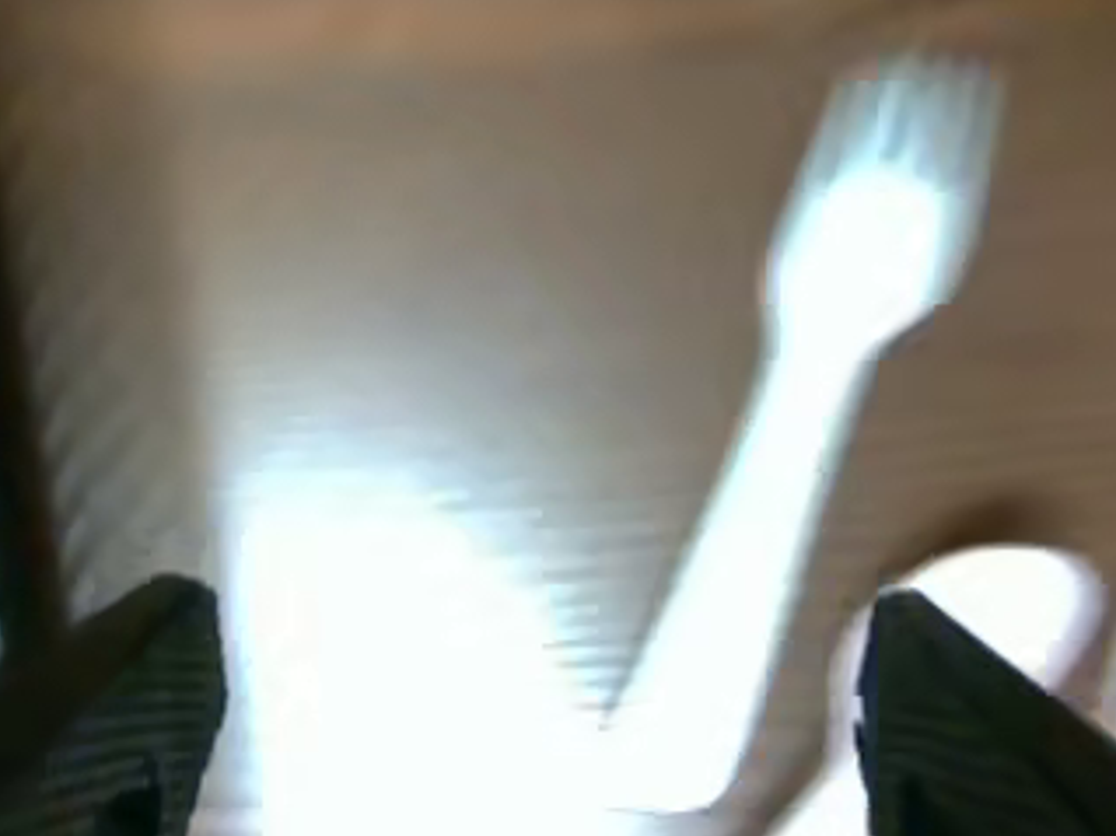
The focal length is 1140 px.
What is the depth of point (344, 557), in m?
0.239
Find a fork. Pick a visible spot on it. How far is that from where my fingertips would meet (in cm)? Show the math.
Where the fingertips would meet: at (529, 674), depth ≈ 9.5 cm
Fork: at (858, 316), depth ≈ 22.7 cm
Forward = object depth − fingertip depth = 22.7 − 9.5 = 13.2 cm
Right of the fingertips ≈ 6.6 cm
Down from the fingertips ≈ -2.3 cm
Distance = √(forward² + right² + down²) = √(13.2² + 6.6² + (-2.3)²) = 14.9 cm
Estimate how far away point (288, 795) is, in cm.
24.8
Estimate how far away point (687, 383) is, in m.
0.231
